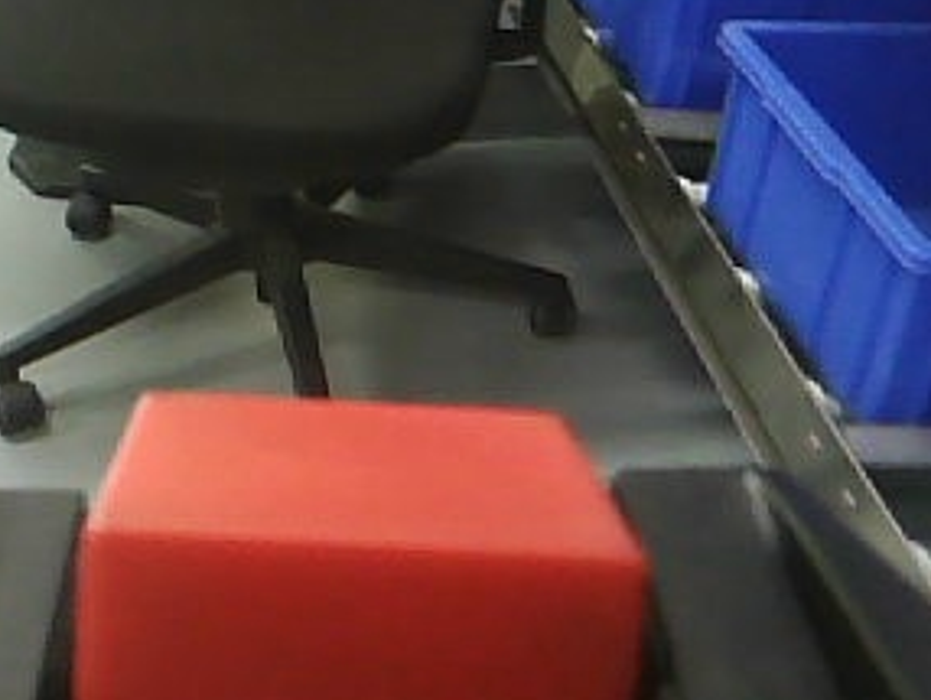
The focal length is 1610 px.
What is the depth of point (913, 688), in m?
0.080
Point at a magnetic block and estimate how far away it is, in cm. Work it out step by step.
Pixel: (362, 616)
Edge pixels: (73, 688), (636, 688)
Span in pixels = 636 − 73 = 563 px
Real span ≈ 3.1 cm
Distance from the camera = focal length × real span ÷ span in pixels = 1610 × 3.1 ÷ 563 = 8.9 cm
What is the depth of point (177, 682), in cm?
8.8
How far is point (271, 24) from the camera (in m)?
1.423
